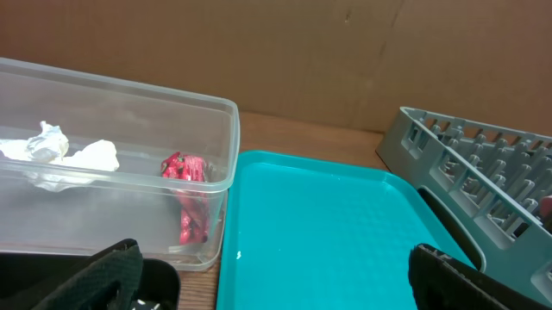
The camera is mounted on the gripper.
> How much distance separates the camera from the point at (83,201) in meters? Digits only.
0.219
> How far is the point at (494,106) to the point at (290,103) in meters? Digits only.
0.511
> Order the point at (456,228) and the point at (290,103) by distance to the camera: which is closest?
point at (456,228)
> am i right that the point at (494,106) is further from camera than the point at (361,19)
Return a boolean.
true
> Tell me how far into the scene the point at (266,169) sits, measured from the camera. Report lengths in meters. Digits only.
0.433
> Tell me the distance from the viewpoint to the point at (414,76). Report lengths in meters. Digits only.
0.616
